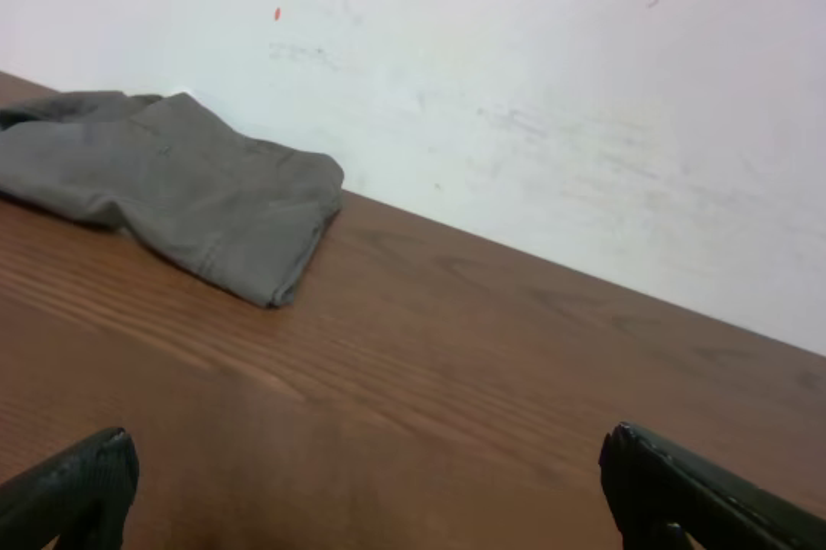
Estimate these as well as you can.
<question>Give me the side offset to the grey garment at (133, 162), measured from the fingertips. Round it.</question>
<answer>It comes to 20 centimetres to the left.</answer>
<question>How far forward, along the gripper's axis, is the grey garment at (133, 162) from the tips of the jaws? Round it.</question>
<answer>Around 35 centimetres forward.</answer>
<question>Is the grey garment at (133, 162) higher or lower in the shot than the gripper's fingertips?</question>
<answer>In the shot, the grey garment at (133, 162) appears higher than the gripper's fingertips.</answer>
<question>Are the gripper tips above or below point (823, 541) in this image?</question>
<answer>In the image, the gripper tips are above point (823, 541).</answer>
